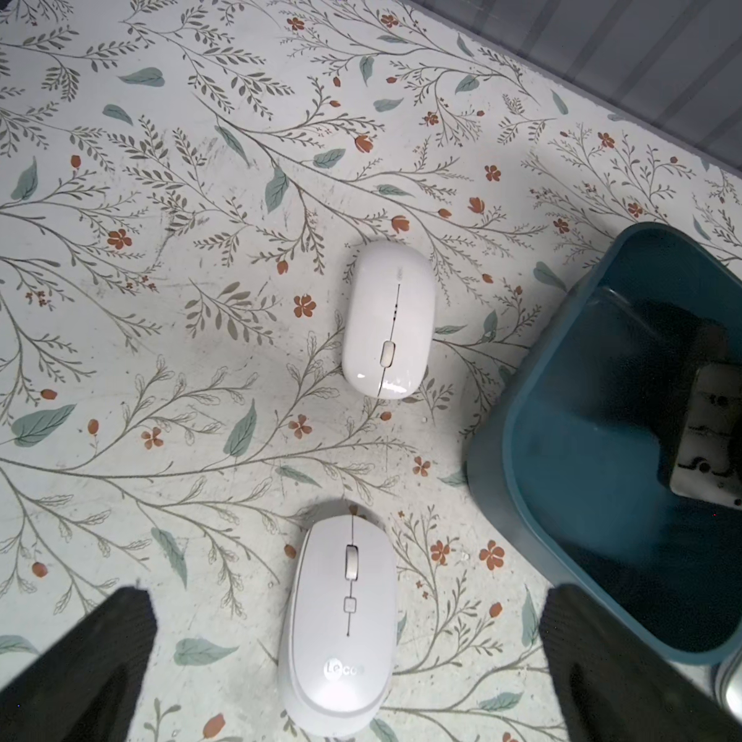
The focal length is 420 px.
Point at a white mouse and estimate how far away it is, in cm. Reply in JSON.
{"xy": [340, 622], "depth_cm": 21.8}
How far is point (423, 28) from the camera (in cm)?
39.7
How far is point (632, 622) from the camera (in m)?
0.202
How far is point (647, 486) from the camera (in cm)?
30.1
